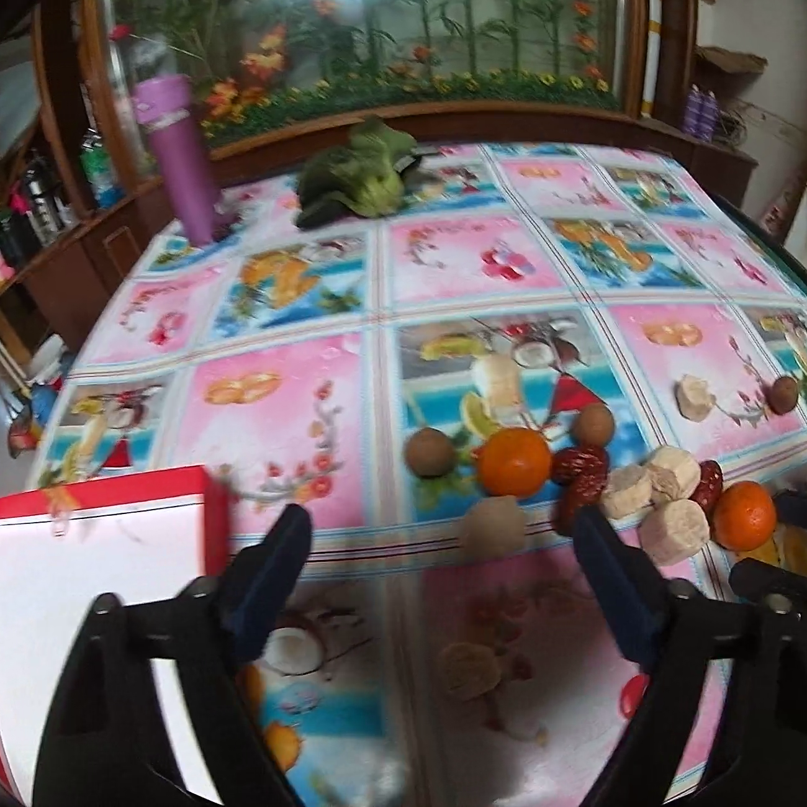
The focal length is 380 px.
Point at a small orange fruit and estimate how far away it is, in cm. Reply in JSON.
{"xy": [514, 458], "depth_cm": 15.1}
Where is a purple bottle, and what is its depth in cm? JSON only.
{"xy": [187, 166], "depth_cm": 28.1}
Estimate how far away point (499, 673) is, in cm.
12.1
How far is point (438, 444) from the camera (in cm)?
16.7
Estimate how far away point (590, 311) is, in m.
0.240
